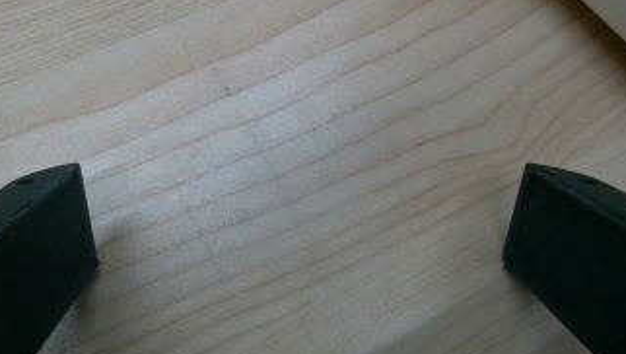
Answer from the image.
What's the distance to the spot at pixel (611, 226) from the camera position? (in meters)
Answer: About 0.068m.
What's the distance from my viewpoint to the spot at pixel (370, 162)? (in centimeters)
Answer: About 10.7cm.
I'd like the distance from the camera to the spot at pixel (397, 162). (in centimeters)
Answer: About 10.8cm.
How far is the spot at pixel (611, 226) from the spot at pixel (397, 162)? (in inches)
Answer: About 1.9in.
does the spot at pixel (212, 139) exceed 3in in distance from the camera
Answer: Yes.
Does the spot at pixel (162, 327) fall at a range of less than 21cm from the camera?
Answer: Yes.
